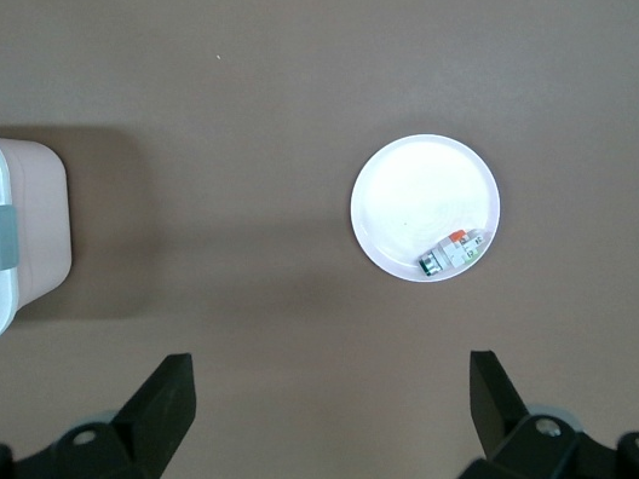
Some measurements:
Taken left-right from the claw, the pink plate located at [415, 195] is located 81 mm to the right.
